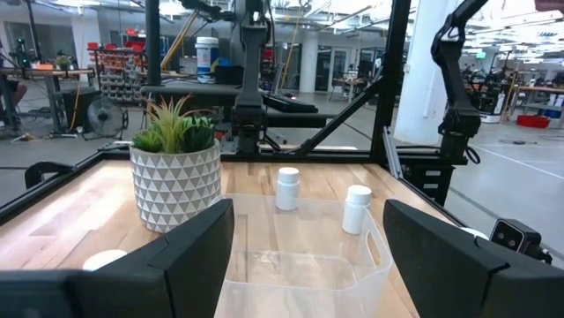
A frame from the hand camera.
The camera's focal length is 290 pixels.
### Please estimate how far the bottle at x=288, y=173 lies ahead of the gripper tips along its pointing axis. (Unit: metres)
0.372 m.

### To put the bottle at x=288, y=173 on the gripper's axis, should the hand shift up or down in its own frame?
Move down.

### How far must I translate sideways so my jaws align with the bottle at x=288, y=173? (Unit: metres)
0.004 m left, approximately.

